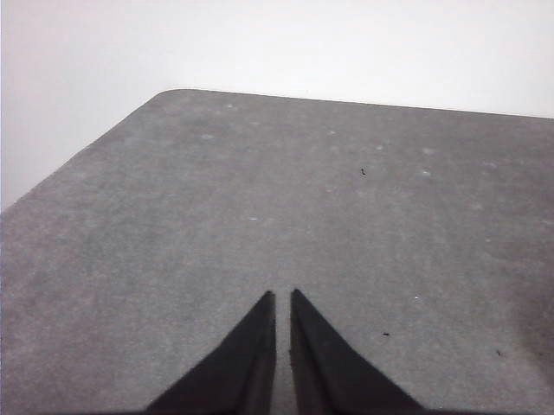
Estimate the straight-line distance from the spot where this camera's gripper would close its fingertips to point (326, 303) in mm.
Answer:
171

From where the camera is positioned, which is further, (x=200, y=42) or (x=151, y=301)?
(x=200, y=42)

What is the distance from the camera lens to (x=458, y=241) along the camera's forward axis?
1.182ft

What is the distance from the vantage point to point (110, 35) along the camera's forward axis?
2.195 ft

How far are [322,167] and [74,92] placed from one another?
0.522m

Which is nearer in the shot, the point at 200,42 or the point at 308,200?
the point at 308,200

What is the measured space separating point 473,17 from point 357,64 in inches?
7.37

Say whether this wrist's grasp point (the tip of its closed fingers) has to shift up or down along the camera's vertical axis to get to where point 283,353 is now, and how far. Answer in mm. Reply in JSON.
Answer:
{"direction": "down", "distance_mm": 63}

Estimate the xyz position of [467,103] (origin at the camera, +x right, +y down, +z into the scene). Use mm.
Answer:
(321, -183, 691)

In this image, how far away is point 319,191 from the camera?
0.427 m

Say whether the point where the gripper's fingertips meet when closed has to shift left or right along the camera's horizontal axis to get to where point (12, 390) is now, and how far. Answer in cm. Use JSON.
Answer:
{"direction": "left", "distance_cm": 15.2}

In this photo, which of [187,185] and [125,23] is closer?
[187,185]

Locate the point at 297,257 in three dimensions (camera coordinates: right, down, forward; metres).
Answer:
(0.012, 0.042, 0.329)

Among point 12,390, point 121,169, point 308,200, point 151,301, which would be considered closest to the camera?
point 12,390

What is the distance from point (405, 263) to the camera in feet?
1.080

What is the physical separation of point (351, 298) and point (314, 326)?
0.664 ft

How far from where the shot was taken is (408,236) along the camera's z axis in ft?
1.192

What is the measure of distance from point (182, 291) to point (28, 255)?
0.133m

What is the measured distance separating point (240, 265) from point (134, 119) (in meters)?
0.367

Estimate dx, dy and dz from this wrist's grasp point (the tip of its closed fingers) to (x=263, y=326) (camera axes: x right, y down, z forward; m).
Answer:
(-0.006, 0.000, -0.026)

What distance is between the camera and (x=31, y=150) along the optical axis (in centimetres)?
79.1

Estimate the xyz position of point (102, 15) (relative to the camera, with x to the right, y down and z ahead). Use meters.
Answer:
(-0.300, -0.320, 0.654)

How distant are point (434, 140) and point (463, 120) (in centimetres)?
12.4

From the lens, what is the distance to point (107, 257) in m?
0.318

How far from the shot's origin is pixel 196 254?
0.326 m

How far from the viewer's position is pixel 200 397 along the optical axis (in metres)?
0.070

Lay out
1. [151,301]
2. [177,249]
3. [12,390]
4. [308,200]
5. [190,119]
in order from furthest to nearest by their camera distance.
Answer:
[190,119], [308,200], [177,249], [151,301], [12,390]
